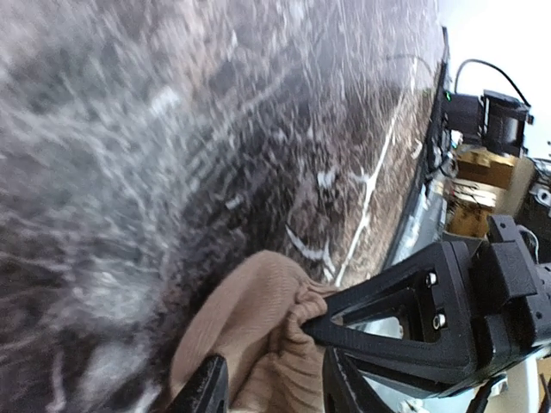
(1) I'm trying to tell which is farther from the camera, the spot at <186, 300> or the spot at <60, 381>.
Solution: The spot at <186, 300>
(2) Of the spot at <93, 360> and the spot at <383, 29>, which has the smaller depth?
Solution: The spot at <93, 360>
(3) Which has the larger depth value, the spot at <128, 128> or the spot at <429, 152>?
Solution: The spot at <429, 152>
